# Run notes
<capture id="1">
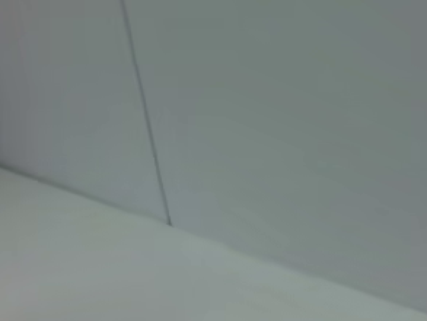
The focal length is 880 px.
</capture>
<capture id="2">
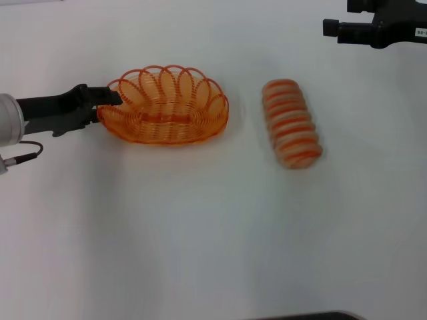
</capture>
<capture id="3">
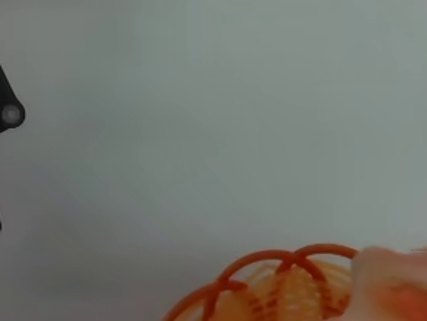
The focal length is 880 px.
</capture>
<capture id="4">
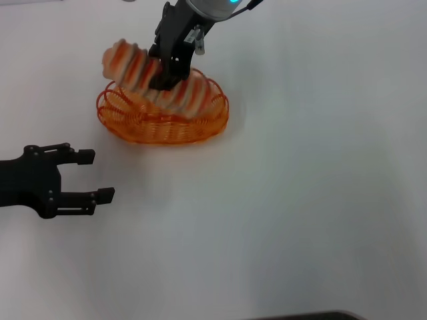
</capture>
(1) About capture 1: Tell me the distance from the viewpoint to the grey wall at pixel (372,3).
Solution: 43.2 cm
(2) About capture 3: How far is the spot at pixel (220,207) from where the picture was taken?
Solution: 32.2 cm
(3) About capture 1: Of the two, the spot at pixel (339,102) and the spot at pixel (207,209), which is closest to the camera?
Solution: the spot at pixel (339,102)
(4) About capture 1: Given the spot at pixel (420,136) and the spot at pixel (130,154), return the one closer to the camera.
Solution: the spot at pixel (420,136)
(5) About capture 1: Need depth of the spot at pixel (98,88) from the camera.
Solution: 64.9 cm
